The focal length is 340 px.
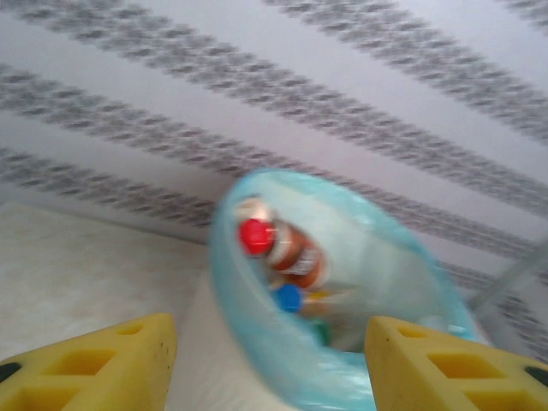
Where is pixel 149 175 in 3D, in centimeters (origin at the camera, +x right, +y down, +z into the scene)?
(-20.3, -5.7, 57.5)

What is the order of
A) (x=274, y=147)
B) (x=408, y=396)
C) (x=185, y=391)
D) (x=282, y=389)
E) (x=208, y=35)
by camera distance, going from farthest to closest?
(x=274, y=147) > (x=208, y=35) > (x=185, y=391) > (x=282, y=389) > (x=408, y=396)

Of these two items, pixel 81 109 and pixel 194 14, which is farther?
pixel 81 109

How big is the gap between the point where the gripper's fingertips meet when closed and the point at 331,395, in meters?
0.17

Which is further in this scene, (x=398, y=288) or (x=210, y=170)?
(x=210, y=170)

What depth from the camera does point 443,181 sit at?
2.212 ft

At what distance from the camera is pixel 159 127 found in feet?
1.72

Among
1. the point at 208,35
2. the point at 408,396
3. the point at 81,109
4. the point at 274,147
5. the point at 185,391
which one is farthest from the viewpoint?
the point at 274,147

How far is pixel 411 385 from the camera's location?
2.61 inches

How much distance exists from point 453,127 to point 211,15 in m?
0.45

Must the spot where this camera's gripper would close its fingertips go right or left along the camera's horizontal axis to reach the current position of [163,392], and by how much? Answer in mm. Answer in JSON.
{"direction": "left", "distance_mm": 28}

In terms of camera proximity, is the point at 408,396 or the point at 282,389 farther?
the point at 282,389

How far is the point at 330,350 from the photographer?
0.23 m

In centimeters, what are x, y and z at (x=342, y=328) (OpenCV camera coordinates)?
(9.6, 15.4, 43.0)

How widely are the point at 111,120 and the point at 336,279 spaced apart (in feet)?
1.34

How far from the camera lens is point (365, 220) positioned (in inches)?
17.58

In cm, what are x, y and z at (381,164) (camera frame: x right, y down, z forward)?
(21.1, -8.1, 62.7)

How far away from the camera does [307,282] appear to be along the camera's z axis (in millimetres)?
405

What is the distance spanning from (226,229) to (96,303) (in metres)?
0.33

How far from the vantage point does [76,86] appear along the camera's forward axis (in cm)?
46.9

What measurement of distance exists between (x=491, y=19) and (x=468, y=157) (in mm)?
243

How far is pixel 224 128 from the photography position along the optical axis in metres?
0.54

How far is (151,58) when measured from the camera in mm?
460

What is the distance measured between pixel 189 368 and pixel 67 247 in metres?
0.32

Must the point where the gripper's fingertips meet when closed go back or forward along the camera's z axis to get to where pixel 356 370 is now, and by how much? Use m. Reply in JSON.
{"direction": "forward", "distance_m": 0.130}

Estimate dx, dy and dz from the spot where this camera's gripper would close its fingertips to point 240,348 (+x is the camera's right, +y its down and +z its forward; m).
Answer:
(-0.023, 0.076, 0.171)

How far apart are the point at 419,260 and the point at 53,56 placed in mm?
536
